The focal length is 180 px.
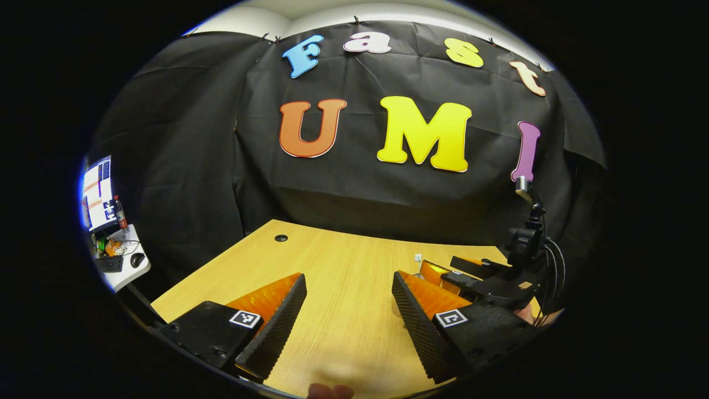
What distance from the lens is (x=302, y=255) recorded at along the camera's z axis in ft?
1.584

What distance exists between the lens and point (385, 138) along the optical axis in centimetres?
57.6

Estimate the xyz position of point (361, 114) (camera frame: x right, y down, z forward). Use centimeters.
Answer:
(2.9, -36.3, 57.7)

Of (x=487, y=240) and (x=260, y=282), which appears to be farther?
(x=487, y=240)

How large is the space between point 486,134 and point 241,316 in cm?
78.0

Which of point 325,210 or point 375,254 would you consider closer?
point 375,254

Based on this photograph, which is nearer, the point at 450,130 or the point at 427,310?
the point at 427,310

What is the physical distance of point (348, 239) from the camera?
1.998 feet

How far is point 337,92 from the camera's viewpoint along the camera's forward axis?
22.85 inches

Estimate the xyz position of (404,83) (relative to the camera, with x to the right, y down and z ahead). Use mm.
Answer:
(195, -509, 506)

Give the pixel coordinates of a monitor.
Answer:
(98,193)

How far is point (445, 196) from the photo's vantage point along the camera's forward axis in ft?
1.878

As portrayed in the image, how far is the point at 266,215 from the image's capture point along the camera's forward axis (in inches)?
27.55

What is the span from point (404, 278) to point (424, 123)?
1.929 ft

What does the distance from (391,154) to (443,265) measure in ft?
1.505

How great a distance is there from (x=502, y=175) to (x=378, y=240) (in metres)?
0.574

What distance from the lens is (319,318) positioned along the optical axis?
0.273 meters

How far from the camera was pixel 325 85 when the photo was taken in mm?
582
